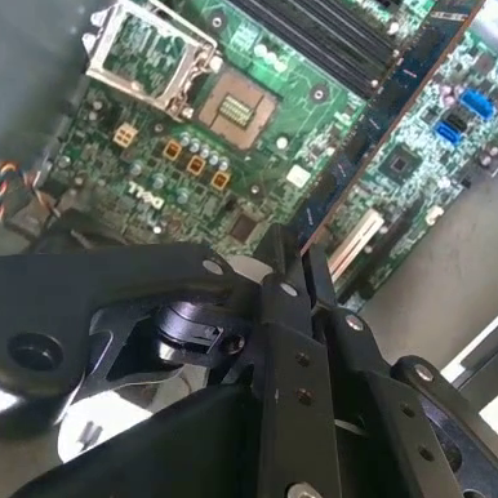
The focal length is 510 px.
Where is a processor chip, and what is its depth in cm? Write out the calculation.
Position in the image: (239, 107)
Edge pixels: (219, 136), (254, 83)
Span in pixels = √((254 − 219)² + (136 − 83)²) = 64 px
Real span ≈ 4.0 cm
Depth = focal length × real span ÷ span in pixels = 510 × 4.0 ÷ 64 = 31.9 cm
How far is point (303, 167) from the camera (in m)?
0.347
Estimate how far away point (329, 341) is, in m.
0.117
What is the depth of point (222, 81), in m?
0.318
